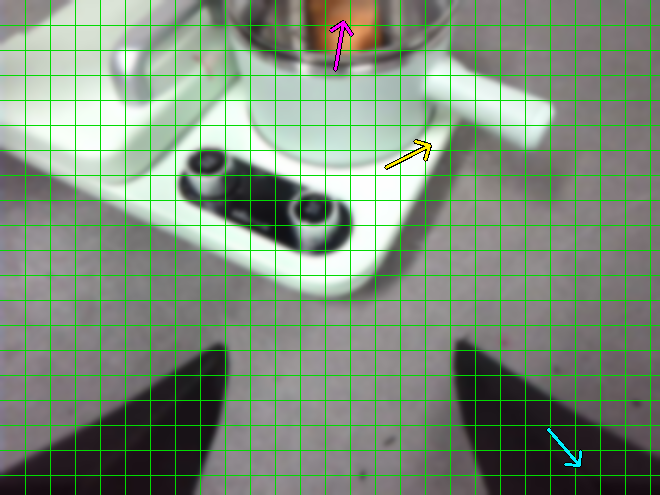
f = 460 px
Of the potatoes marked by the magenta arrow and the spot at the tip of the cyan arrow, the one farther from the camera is the potatoes marked by the magenta arrow.
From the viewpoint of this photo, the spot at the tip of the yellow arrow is 36.1cm away.
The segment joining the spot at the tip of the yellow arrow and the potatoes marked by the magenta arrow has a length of 10.9cm.
